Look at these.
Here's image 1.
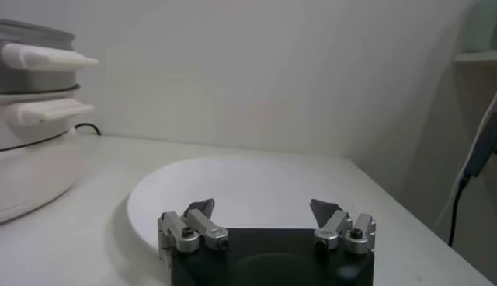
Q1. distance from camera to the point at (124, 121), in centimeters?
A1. 63.1 cm

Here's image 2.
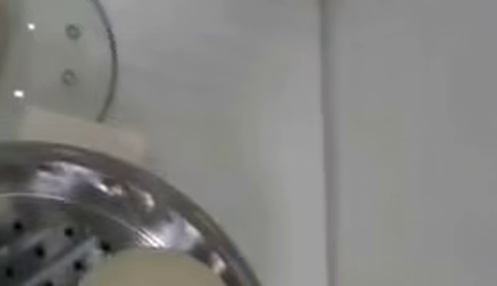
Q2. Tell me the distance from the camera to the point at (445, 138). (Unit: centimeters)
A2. 55.3 cm

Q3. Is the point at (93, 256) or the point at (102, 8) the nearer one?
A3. the point at (93, 256)

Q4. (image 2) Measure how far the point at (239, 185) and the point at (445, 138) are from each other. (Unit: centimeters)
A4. 20.0 cm

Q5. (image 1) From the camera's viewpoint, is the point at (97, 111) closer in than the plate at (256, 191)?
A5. no

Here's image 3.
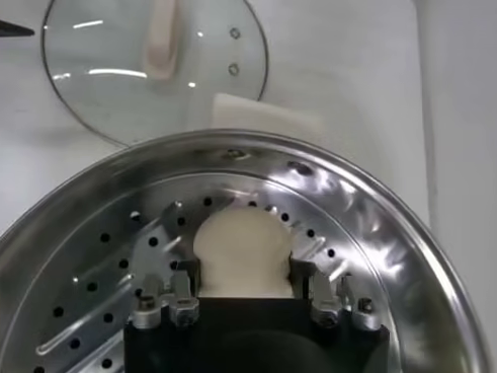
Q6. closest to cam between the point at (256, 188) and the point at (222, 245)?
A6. the point at (222, 245)

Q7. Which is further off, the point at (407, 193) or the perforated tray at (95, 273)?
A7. the point at (407, 193)

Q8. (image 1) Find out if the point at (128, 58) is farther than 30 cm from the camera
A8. yes

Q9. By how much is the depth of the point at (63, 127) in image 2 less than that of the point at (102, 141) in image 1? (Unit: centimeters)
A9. 23.5 cm

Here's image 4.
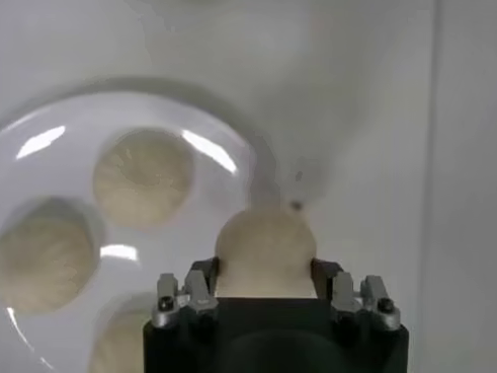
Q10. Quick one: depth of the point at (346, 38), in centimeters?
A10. 35.4 cm

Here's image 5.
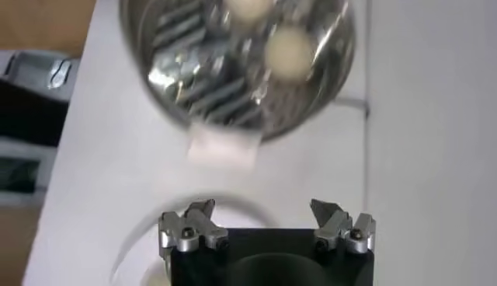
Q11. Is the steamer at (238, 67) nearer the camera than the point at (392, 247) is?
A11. yes

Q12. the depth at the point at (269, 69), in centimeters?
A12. 38.5 cm

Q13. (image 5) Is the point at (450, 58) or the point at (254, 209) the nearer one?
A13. the point at (254, 209)

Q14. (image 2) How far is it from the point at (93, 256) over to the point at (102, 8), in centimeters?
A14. 34.2 cm

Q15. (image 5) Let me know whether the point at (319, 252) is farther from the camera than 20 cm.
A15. no

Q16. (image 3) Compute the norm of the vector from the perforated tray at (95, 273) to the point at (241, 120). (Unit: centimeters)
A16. 14.3 cm

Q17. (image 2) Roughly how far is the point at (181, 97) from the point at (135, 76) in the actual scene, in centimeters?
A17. 5.5 cm

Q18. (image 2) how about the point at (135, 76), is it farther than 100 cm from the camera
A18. no

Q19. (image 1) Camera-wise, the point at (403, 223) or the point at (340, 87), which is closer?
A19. the point at (403, 223)

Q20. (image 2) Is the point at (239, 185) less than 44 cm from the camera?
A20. no

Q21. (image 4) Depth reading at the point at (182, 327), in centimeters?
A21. 14.2 cm

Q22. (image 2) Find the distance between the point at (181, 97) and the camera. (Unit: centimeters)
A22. 64.2 cm

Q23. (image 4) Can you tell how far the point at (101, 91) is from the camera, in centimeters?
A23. 31.1 cm

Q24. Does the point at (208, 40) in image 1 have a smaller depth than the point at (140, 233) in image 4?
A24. no

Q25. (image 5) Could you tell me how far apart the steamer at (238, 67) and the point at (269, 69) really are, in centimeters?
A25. 4.8 cm

